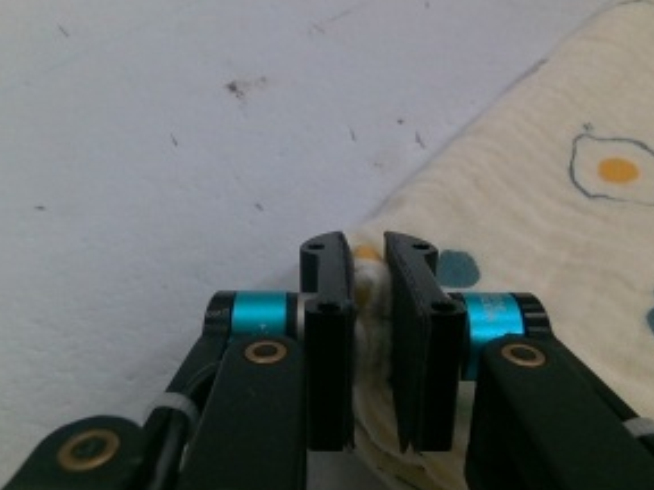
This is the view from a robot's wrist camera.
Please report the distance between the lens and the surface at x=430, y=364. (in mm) The camera is 78 mm from the surface at x=430, y=364.
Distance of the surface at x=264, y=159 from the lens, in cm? 14.2 cm, roughly.
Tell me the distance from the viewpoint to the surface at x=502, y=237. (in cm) 12.6 cm from the camera.
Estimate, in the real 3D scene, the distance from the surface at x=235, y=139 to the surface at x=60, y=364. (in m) Straight line: 0.075 m.
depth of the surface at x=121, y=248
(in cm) 12.2 cm from the camera.
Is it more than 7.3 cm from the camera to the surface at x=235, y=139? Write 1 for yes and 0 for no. 1
